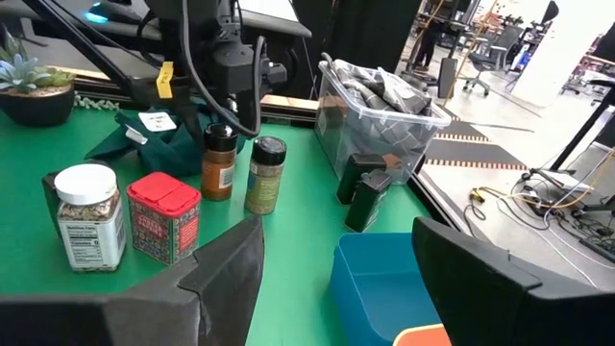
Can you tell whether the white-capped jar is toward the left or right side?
left

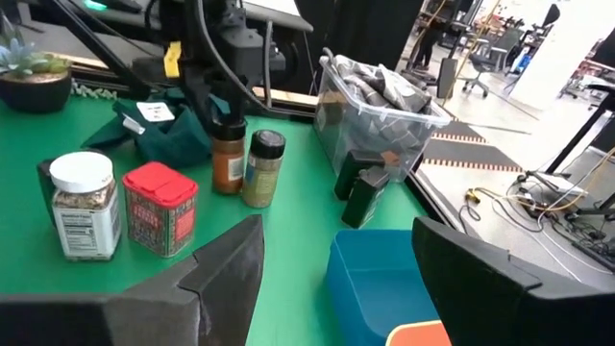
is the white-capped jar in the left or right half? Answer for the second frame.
left

